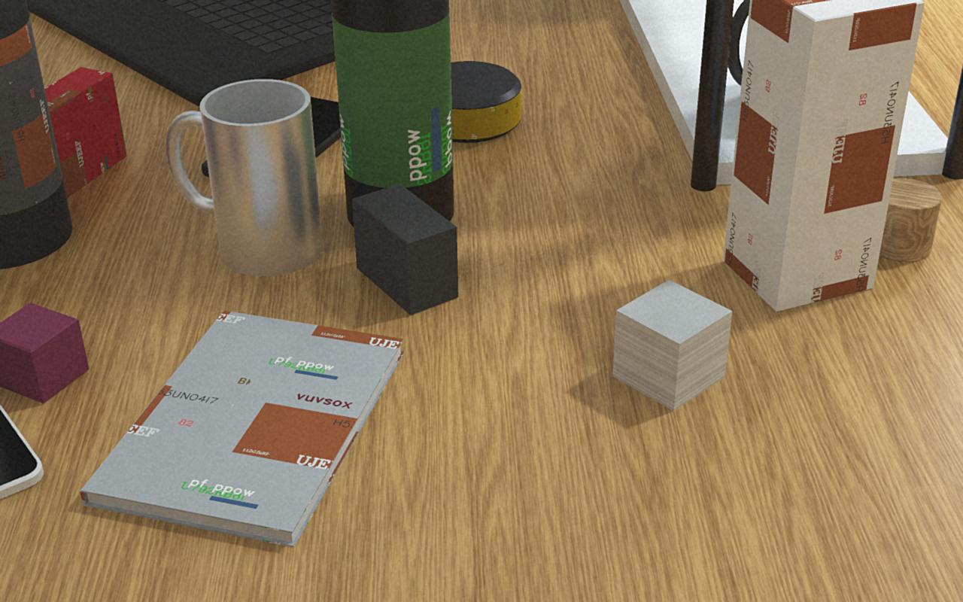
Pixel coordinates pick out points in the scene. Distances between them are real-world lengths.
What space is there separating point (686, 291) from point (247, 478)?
10.68 inches

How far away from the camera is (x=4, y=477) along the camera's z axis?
2.310 ft

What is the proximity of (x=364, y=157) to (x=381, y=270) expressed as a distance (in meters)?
0.085

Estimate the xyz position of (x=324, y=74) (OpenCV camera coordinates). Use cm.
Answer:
(-13.5, -19.5, 115.3)

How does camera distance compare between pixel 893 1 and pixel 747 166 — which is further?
pixel 747 166

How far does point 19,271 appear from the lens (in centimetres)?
89.0

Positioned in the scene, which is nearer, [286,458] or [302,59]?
[286,458]

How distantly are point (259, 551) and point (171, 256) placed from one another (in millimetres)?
299

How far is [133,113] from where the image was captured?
1091mm

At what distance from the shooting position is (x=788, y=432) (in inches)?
29.21

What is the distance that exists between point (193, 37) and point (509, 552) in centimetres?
69.3

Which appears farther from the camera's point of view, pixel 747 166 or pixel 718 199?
pixel 718 199

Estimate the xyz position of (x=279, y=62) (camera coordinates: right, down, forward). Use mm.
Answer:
(-172, -203, 1144)

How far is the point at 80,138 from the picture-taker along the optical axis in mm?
971

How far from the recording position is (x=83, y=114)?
96.9 cm

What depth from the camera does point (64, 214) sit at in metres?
0.915

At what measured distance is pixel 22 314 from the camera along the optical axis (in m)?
0.780
